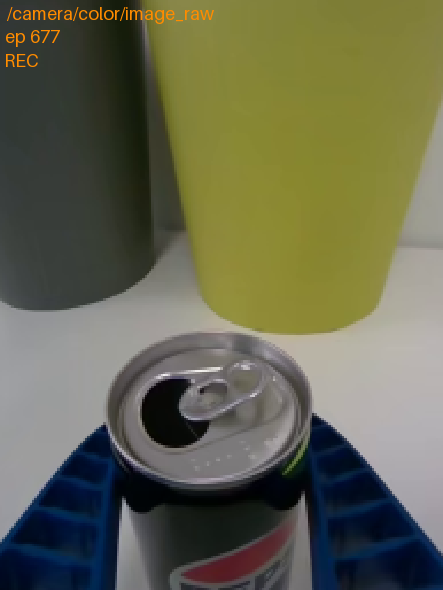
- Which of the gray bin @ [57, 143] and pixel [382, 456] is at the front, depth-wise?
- Pixel [382, 456].
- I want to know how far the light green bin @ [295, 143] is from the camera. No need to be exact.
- 21 centimetres.
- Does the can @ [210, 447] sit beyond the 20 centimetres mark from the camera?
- No.
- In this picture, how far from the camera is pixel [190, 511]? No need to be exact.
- 9 centimetres.
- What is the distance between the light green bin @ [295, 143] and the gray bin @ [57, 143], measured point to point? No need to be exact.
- 16 centimetres.
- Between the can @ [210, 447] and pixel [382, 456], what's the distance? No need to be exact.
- 14 centimetres.
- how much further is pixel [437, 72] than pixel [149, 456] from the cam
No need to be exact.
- 11 centimetres.
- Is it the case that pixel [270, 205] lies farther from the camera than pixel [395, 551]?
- Yes.
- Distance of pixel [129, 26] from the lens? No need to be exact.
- 26 centimetres.
